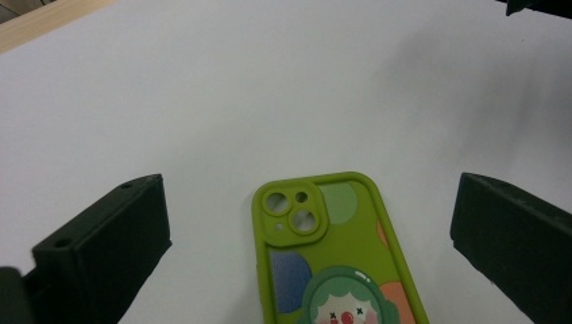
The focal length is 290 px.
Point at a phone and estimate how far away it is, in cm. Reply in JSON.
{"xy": [331, 263], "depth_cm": 15.5}
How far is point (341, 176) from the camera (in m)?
0.182
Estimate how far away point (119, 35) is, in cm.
28.6
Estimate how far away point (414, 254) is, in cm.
16.9
